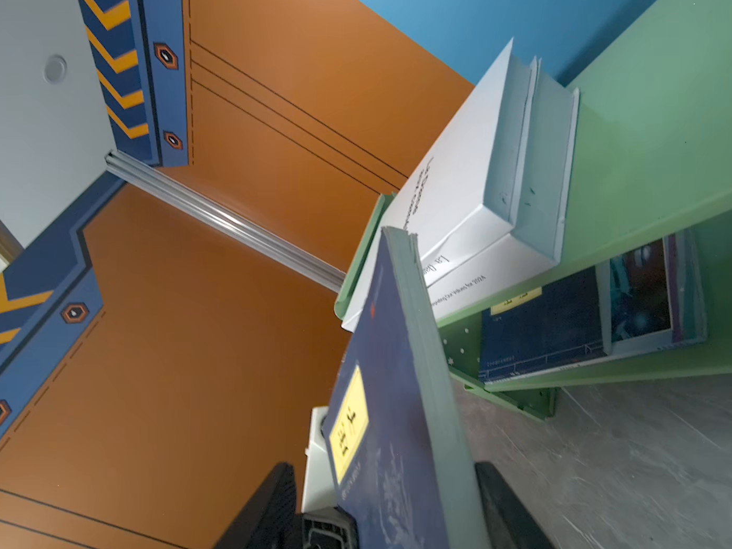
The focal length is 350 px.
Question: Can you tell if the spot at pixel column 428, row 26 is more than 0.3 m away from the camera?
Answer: yes

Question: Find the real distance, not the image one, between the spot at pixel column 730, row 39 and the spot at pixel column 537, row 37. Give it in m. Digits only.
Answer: 0.314

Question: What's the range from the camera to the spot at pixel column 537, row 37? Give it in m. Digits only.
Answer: 0.442

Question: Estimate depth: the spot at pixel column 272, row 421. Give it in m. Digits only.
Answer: 0.818

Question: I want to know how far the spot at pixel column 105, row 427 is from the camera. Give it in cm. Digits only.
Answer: 70.7

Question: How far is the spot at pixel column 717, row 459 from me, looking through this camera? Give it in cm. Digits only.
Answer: 31.8

